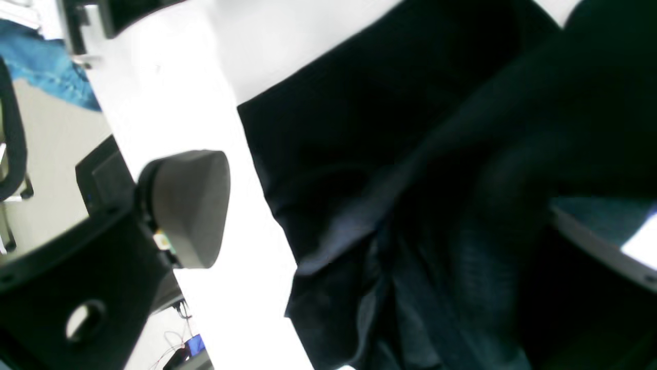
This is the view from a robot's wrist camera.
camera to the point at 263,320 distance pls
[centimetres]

Approximately 26.2 cm.

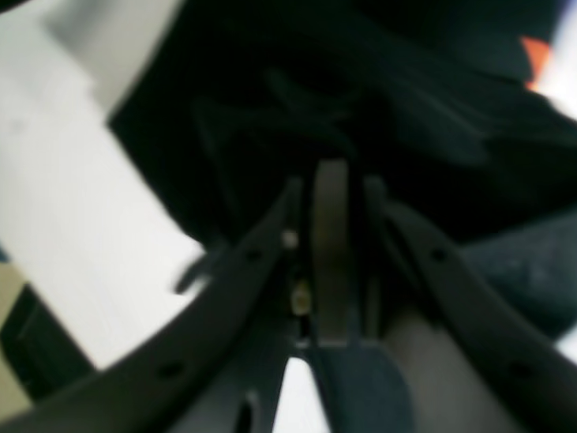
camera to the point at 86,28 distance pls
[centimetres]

Approximately 36.2 cm.

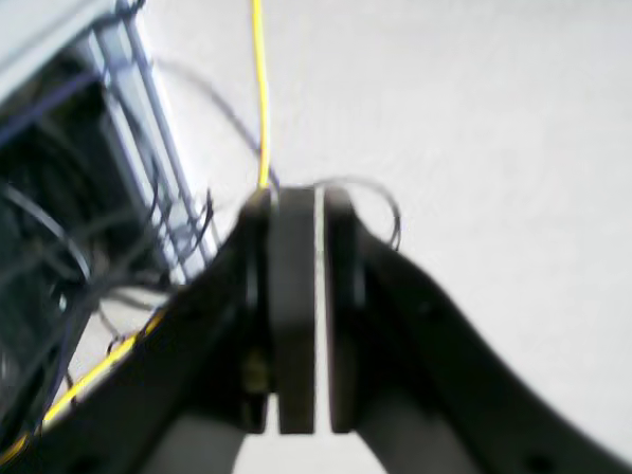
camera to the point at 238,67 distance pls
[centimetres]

Approximately 59.6 cm.

